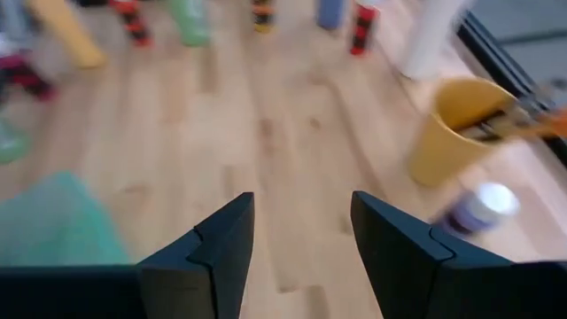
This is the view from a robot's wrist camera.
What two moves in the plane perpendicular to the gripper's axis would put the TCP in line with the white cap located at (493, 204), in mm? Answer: 150 to the right and 53 down
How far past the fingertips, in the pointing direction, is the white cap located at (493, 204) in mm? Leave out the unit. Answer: 96
